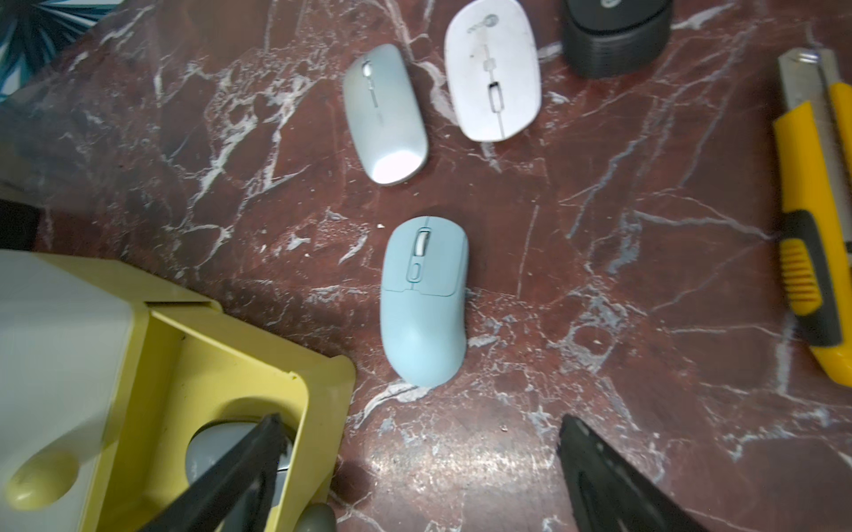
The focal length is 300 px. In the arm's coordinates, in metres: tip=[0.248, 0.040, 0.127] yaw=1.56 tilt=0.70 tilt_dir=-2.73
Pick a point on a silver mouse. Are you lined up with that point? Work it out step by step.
Silver mouse: pixel (385, 114)
Going straight down, the gripper lands at: (476, 370)
Error right in the picture ≈ -0.059 m
Error up in the picture ≈ 0.173 m
Picture right, in the arm's axes = (cos(yaw), sin(yaw)) = (cos(1.56), sin(1.56)) = (0.011, 1.000)
Picture up, in the arm's axes = (-sin(yaw), cos(yaw)) = (-1.000, 0.011)
Move = error right · picture right + error up · picture up = -0.059 · (0.011, 1.000) + 0.173 · (-1.000, 0.011) = (-0.174, -0.057) m
Target = tip + move = (0.248, 0.040) + (-0.174, -0.057) = (0.074, -0.017) m
Distance to move = √((-0.174)² + (-0.057)²) = 0.183 m
Lined up (within 0.02 m)? 0.183 ≥ 0.02, so no
